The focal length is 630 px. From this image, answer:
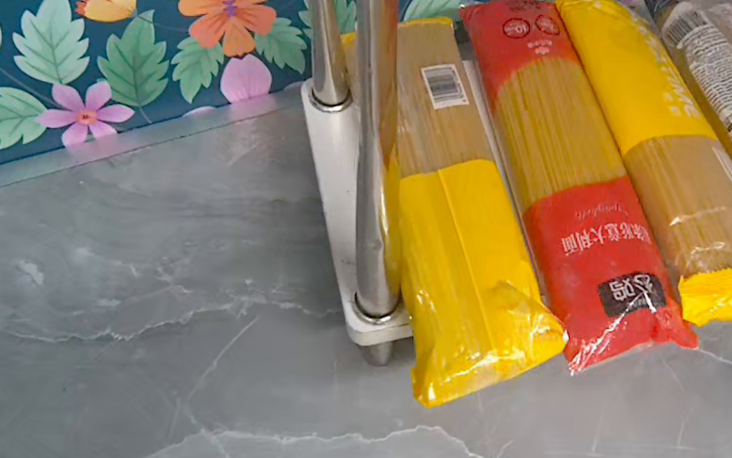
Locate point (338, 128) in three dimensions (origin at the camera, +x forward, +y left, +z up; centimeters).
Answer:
(44.9, 1.4, 6.4)

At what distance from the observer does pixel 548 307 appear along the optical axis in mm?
337

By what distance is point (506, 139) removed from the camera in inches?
16.45

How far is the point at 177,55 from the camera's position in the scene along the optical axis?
0.528 metres

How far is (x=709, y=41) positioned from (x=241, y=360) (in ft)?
1.328

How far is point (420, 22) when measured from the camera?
1.522 feet

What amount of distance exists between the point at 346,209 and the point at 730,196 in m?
0.247

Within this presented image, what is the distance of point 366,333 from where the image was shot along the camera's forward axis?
14.59 inches

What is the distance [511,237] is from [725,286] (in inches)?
5.17

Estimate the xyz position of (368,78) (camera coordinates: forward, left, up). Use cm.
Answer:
(23.8, -0.3, 5.1)

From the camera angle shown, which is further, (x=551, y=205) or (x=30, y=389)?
(x=30, y=389)

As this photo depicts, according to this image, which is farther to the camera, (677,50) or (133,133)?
(133,133)

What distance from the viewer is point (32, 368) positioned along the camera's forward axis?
1.424 ft

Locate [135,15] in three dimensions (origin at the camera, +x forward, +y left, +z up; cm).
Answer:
(49.6, 15.7, 14.1)

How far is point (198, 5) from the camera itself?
50.5cm

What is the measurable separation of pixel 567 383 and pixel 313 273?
7.60 inches

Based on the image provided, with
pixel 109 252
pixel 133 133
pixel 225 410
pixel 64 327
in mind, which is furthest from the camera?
pixel 133 133

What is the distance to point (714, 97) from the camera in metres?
0.426

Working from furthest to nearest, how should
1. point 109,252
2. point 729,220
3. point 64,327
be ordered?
1. point 109,252
2. point 64,327
3. point 729,220

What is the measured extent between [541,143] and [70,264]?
12.86 inches

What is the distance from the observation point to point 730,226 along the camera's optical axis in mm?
358

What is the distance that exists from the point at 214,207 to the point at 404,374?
18.6cm

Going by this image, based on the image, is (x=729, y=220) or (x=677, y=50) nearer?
(x=729, y=220)
